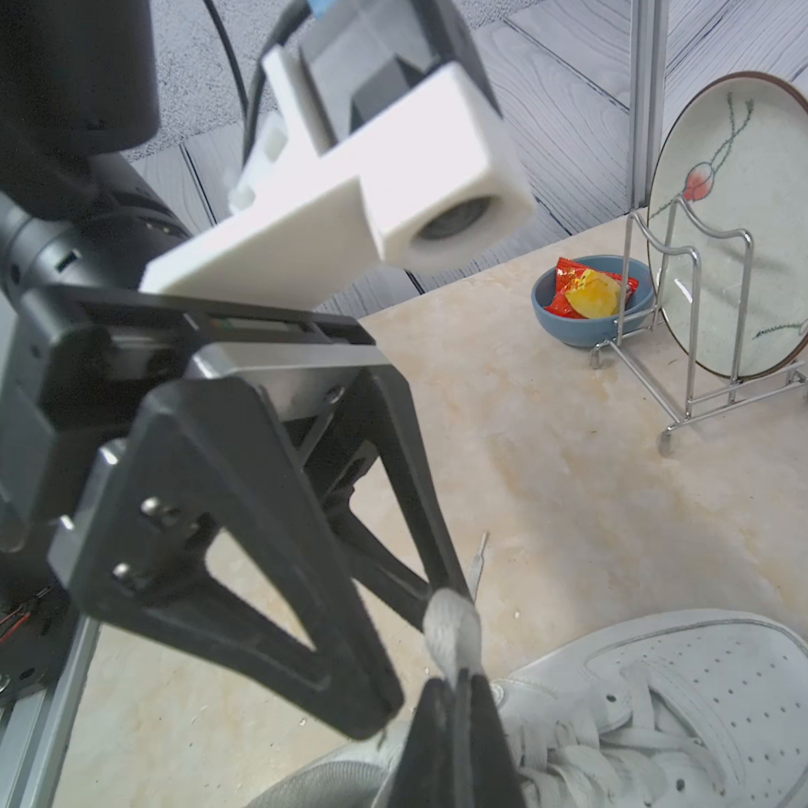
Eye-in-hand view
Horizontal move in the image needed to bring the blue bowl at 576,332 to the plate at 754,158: right.
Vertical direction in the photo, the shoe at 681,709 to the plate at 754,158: up.
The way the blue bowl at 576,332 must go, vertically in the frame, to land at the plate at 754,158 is up.
